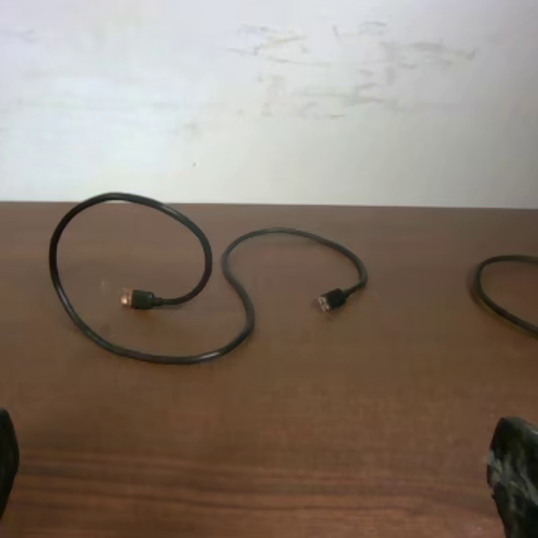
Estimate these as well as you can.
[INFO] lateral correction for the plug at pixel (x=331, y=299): right
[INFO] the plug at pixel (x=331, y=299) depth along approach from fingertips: 304mm
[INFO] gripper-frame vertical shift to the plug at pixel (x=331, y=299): down: 131mm
